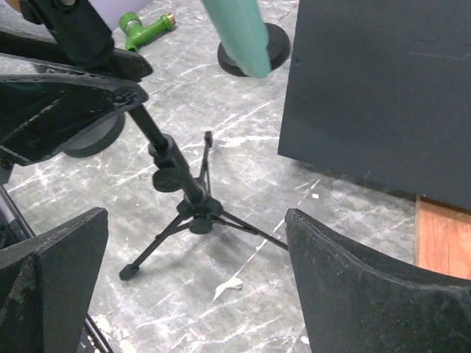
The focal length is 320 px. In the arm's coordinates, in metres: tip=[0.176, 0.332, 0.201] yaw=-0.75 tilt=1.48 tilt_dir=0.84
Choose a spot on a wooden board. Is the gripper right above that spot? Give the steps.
Wooden board: pixel (464, 240)
Spot straight below the gripper: (253, 305)
Error right in the picture ≈ 0.190 m
Error up in the picture ≈ 0.040 m
Picture right, in the arm's axes = (cos(yaw), sin(yaw)) = (cos(-0.75), sin(-0.75)) = (0.732, -0.682)
Picture up, in the arm's axes = (-sin(yaw), cos(yaw)) = (0.682, 0.732)
Move = error right × picture right + error up × picture up = 0.190 × (0.732, -0.682) + 0.040 × (0.682, 0.732) = (0.166, -0.100) m
Target = tip + move = (0.176, 0.332) + (0.166, -0.100) = (0.342, 0.232) m
Length of the move = √(0.166² + (-0.100)²) = 0.194 m
Lined up (within 0.02 m)? 0.194 ≥ 0.02, so no
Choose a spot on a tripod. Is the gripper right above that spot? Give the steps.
Tripod: pixel (200, 207)
Spot straight below the gripper: (253, 305)
Error right in the picture ≈ -0.031 m
Error up in the picture ≈ 0.070 m
Picture right, in the arm's axes = (cos(yaw), sin(yaw)) = (cos(-0.75), sin(-0.75)) = (0.732, -0.682)
Picture up, in the arm's axes = (-sin(yaw), cos(yaw)) = (0.682, 0.732)
Move = error right × picture right + error up × picture up = -0.031 × (0.732, -0.682) + 0.070 × (0.682, 0.732) = (0.025, 0.072) m
Target = tip + move = (0.176, 0.332) + (0.025, 0.072) = (0.201, 0.404) m
Length of the move = √(0.025² + 0.072²) = 0.076 m
Lined up (within 0.02 m)? 0.076 ≥ 0.02, so no
